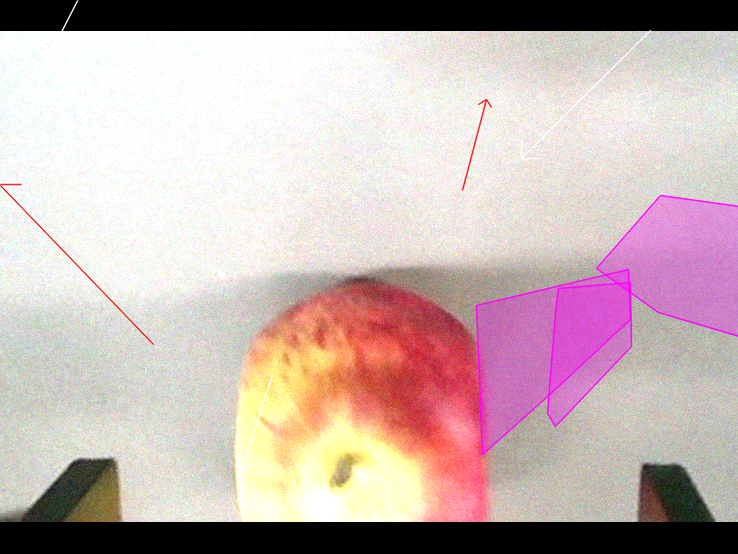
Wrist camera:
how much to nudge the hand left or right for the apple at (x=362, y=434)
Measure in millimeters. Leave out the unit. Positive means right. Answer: -6
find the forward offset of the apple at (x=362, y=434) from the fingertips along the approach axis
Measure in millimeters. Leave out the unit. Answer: 37
